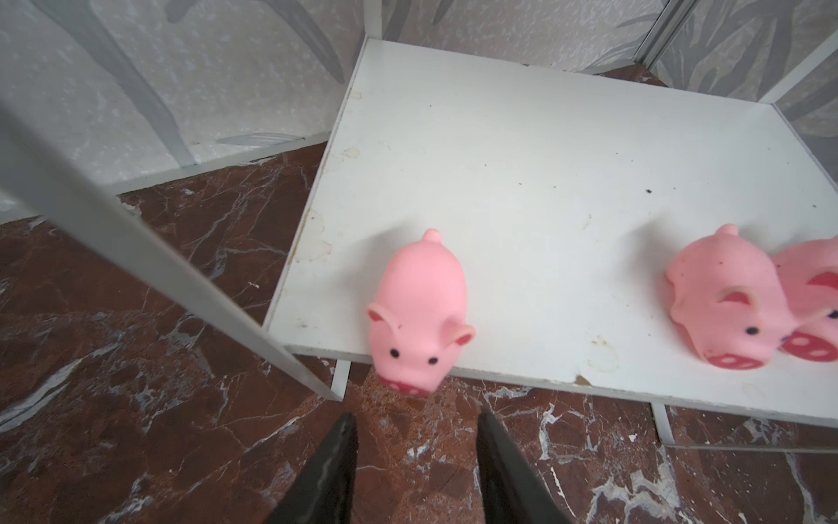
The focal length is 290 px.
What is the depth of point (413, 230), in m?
0.131
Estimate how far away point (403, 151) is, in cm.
15.4
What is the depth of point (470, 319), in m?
0.114
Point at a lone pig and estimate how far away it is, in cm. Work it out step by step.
Location: (419, 318)
Opposite edges: (369, 324), (466, 304)
Apparent size = sqrt((466 - 369)**2 + (324 - 304)**2) = 99 px
Actual size ~ 3.2 cm
Distance from the camera = focal length * actual size / apparent size = 290 * 3.2 / 99 = 9.4 cm
